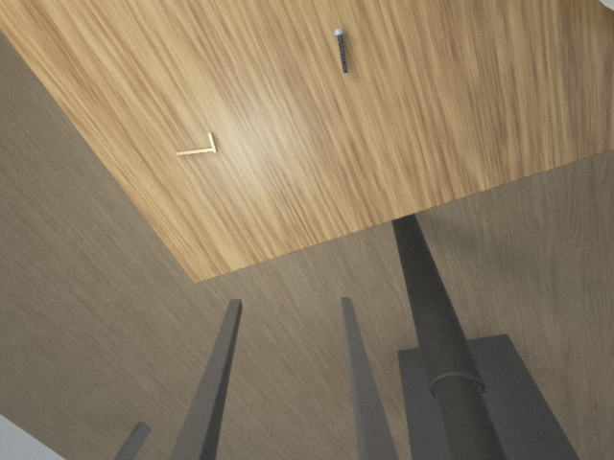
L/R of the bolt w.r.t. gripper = Right
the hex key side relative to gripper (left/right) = Left
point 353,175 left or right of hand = Right
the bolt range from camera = 276 millimetres
